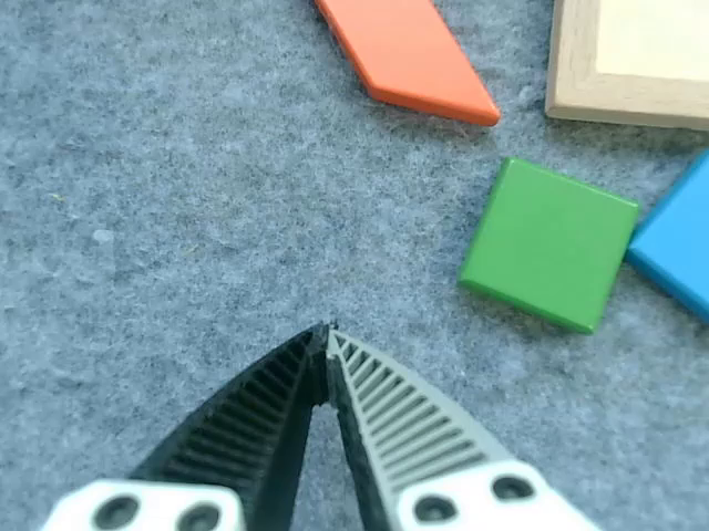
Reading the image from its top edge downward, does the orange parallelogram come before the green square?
Yes
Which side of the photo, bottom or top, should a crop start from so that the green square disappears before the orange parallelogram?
Bottom
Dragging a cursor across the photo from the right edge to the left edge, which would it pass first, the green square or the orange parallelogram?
The green square
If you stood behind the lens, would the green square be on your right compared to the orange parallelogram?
Yes
